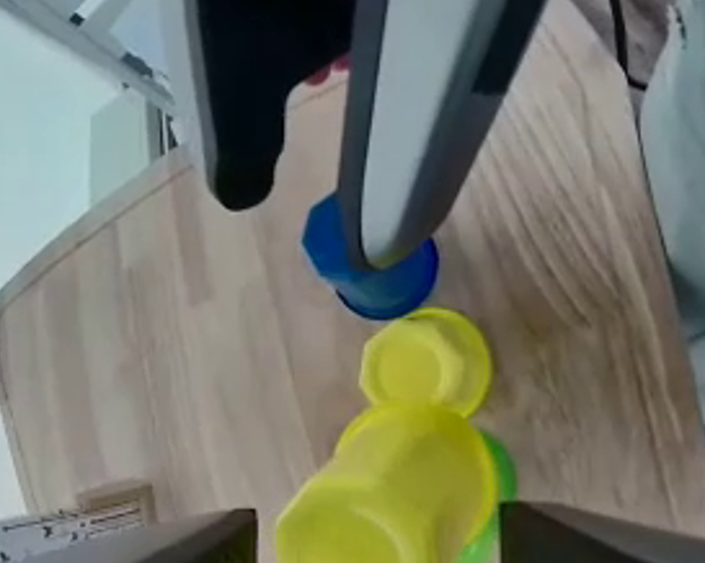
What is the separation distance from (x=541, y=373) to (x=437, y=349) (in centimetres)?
9.3

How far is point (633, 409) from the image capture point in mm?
183

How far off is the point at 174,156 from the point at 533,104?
0.998 feet

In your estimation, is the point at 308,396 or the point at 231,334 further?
the point at 231,334

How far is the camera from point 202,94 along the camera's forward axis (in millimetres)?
97

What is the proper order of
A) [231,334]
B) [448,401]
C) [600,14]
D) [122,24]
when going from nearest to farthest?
[448,401] < [231,334] < [122,24] < [600,14]

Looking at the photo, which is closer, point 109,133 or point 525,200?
point 525,200

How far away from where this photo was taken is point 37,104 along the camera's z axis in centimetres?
95.6

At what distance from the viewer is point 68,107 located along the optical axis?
1.071m

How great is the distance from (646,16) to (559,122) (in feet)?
3.609

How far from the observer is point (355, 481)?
9.8 cm

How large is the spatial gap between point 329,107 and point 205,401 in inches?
9.73

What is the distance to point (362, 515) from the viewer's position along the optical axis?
9.1 cm

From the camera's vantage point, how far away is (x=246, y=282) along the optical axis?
0.289 metres

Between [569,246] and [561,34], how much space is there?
0.153m

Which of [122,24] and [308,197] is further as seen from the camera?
[122,24]

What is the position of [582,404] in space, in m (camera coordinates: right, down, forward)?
(0.131, 0.069, 0.194)

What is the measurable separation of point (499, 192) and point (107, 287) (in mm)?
363

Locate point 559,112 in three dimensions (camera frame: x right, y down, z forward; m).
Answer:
(0.130, -0.110, 0.222)

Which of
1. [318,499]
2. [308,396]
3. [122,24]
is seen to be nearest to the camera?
[318,499]

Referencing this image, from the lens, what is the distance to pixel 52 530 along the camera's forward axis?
22.4 cm

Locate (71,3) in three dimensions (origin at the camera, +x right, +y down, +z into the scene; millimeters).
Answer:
(-479, -480, 514)

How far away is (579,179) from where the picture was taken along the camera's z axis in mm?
213
